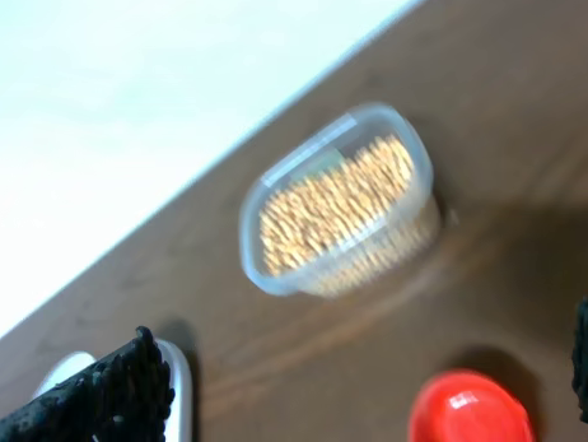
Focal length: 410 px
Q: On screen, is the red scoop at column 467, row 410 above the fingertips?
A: Nope
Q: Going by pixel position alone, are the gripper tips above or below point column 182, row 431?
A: Above
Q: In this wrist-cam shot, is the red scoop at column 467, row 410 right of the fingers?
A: Yep
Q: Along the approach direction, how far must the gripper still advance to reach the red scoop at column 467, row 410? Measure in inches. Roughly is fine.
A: 4 in
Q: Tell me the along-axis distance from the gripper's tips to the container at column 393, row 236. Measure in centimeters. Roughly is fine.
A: 18 cm
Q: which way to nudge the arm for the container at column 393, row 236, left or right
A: Right
